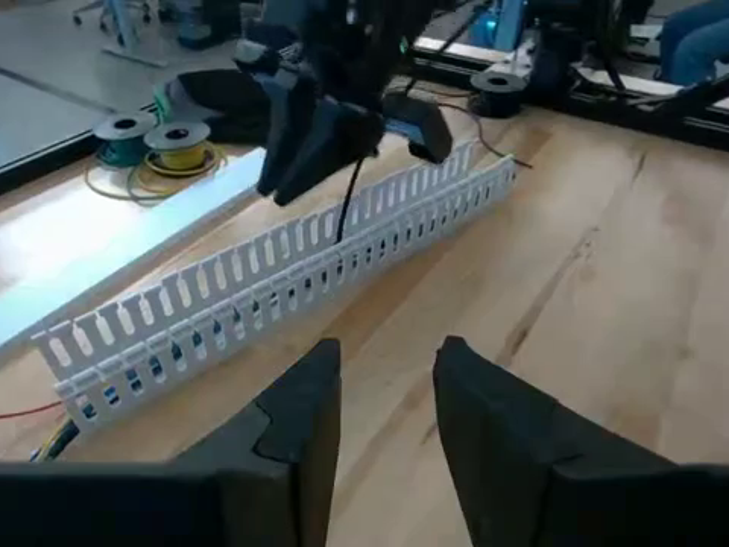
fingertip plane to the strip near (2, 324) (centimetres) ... 23.0
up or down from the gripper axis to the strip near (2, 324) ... down
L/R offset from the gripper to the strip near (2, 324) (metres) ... 0.259 left
